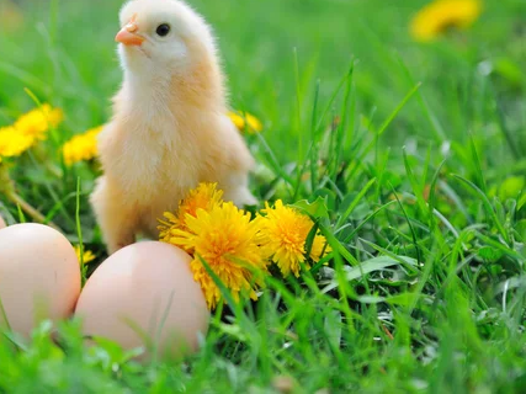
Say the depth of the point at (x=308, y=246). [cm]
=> ~38.9 centimeters.
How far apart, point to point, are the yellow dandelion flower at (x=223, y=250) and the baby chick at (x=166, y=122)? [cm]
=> ~5.6 centimeters.
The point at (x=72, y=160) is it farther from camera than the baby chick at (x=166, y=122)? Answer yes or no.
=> Yes.
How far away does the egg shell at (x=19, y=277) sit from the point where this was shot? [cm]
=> ~36.4 centimeters.
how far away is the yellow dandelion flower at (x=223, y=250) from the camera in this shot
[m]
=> ~0.374 meters.
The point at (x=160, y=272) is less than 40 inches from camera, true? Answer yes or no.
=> Yes.
